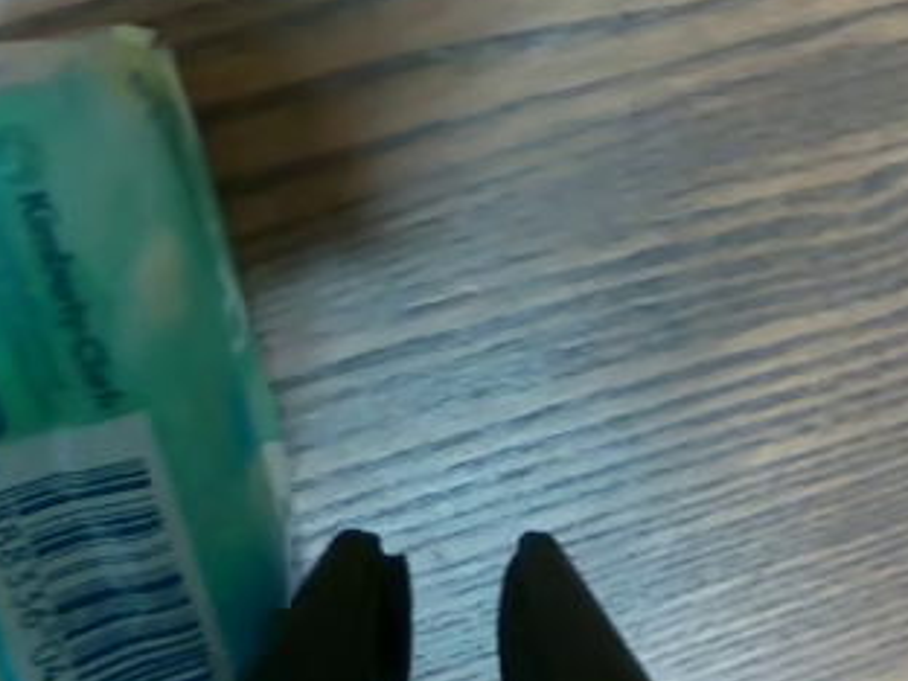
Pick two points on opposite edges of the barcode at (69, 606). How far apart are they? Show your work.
Physical size: about 1.7 cm
Opposite edges: (3, 628), (191, 567)
Size in pixels = sqrt((191 - 3)^2 + (628 - 567)^2) = 198 px
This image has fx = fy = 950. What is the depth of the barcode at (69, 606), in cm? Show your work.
Distance from the camera = focal length * physical size / size in pixels = 950 * 1.7 / 198 = 8.2 cm
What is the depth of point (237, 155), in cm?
12.1
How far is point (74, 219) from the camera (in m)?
0.07
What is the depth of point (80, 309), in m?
0.08
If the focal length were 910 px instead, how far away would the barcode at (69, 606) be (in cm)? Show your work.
Distance from the camera = focal length * physical size / size in pixels = 910 * 1.7 / 198 = 7.8 cm
